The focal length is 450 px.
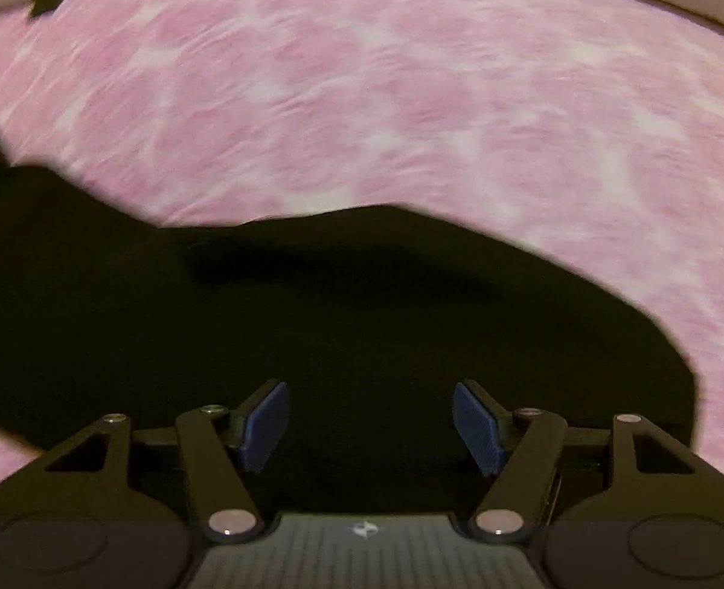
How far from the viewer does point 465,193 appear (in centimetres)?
36.6

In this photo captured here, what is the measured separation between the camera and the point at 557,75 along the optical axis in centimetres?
43.3

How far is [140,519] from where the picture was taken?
5.4 cm

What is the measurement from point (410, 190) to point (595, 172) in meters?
0.179

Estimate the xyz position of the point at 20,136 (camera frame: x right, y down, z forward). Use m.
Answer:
(-0.461, -0.210, 0.453)

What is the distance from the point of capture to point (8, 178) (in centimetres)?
40.6

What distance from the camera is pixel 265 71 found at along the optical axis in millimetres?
452

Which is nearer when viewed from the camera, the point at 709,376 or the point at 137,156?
the point at 709,376

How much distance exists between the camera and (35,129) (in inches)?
17.90

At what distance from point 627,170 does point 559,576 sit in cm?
43.2

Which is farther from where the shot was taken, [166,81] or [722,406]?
[166,81]

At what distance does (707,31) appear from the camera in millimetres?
494

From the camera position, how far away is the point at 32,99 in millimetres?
489

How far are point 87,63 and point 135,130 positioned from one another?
0.237 meters

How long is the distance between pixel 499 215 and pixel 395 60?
225mm

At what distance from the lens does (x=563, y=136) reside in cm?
39.3

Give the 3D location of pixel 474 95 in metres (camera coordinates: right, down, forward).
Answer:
(0.114, -0.203, 0.419)

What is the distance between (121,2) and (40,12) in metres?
0.305

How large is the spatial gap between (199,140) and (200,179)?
0.054 metres

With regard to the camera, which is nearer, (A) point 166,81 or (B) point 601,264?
(B) point 601,264

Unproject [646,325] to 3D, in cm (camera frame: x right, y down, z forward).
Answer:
(22.0, 2.4, 30.0)
